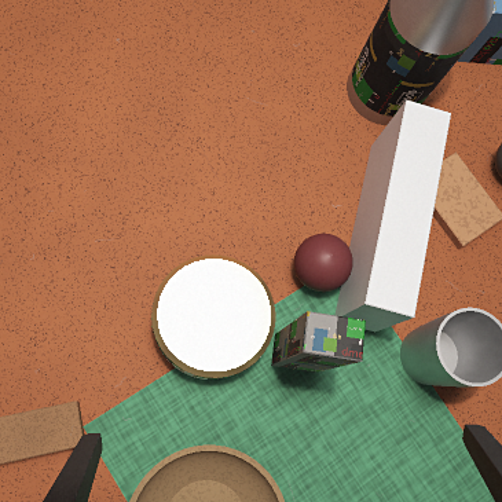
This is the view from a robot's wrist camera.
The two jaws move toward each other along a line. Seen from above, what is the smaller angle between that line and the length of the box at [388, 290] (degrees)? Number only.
74
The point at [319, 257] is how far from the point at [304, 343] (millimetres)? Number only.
97
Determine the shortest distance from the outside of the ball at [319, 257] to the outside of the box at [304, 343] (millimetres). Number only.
33
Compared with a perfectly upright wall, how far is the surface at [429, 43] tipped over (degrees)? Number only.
0
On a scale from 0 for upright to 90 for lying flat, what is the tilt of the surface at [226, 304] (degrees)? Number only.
90
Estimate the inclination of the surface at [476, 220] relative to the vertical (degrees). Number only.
90
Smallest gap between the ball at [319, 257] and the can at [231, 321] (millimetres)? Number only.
26
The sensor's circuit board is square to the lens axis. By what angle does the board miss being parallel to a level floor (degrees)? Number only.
17
